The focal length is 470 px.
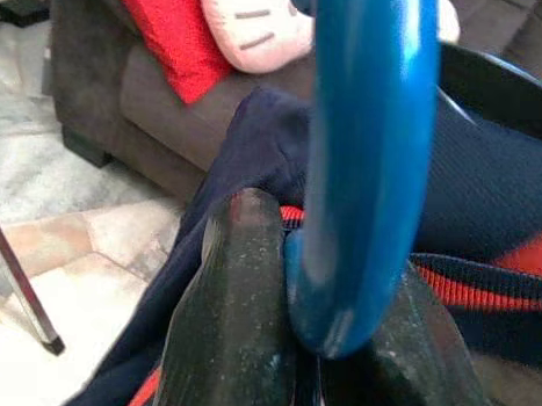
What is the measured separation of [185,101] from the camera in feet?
2.819

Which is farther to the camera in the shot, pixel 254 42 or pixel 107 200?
pixel 107 200

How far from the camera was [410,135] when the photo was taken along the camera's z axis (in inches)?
1.85

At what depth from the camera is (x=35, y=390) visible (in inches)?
29.24

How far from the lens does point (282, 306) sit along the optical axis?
6.3 cm

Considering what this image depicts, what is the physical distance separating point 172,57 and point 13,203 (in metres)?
0.448

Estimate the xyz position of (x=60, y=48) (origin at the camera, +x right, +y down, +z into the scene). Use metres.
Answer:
(-0.428, -0.314, 0.925)

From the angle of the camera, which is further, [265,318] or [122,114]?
[122,114]

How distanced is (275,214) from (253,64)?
79.8 centimetres

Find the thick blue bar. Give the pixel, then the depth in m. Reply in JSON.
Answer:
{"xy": [365, 117], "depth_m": 0.046}

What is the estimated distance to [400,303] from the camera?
6.3cm

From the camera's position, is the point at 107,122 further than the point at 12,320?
Yes

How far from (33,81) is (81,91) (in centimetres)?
32.9

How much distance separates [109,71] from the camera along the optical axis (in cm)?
90.5

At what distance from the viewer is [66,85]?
37.91 inches

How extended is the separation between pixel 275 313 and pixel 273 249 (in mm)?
12

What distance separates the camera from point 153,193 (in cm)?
110.7

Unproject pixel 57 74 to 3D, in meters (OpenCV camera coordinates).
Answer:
(-0.449, -0.269, 0.959)
